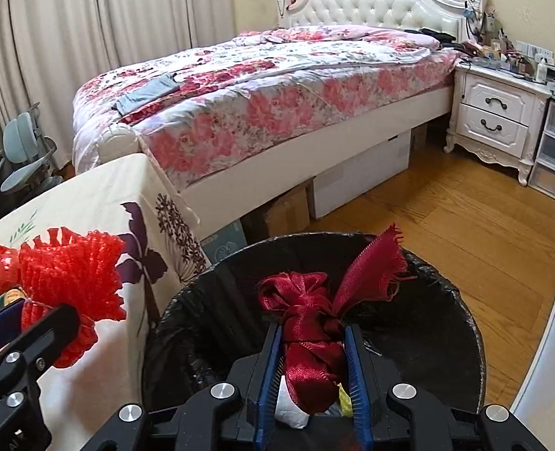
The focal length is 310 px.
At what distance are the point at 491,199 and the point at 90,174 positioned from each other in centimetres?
149.6

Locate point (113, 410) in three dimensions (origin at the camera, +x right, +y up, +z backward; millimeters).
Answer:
(-95, -97, -129)

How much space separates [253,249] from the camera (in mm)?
305

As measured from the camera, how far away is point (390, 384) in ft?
0.25

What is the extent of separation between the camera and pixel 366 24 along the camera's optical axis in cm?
184.8

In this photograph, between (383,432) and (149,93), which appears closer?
(383,432)

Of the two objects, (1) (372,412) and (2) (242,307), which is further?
(2) (242,307)

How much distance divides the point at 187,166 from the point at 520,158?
1.54 metres

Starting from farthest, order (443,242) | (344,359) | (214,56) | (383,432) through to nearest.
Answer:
(214,56), (443,242), (344,359), (383,432)

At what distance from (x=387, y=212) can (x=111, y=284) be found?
1.19 metres

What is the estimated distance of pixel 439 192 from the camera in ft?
4.16

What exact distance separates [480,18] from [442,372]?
1.99 metres

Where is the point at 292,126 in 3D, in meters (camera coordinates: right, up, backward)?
(0.037, 0.288, -0.863)

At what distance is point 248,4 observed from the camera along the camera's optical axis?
267.1 cm

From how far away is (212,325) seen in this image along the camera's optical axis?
0.28 meters

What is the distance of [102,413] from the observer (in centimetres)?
12.7

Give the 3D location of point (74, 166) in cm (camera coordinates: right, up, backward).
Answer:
(-53.5, 16.7, -66.6)

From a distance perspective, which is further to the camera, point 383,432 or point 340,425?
point 340,425

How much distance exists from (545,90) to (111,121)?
5.676ft

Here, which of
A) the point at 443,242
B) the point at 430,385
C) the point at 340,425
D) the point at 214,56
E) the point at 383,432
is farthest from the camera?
the point at 214,56

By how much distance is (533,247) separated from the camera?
91.6 centimetres

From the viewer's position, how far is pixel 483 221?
1.08m

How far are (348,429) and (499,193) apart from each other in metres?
1.46
